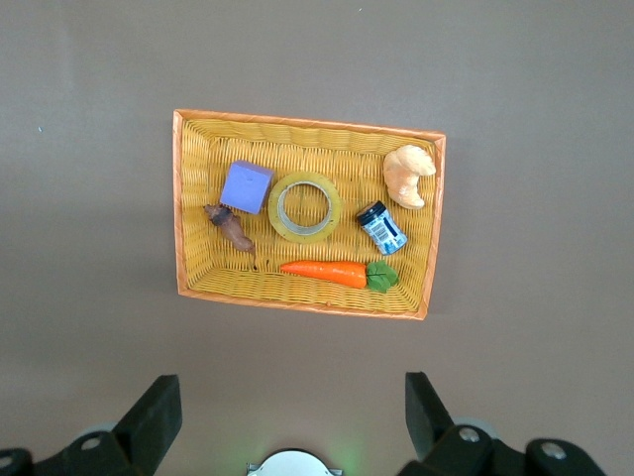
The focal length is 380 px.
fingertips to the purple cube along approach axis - 41.0 cm
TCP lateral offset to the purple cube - Left: 8.9 cm
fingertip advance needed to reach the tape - 44.1 cm
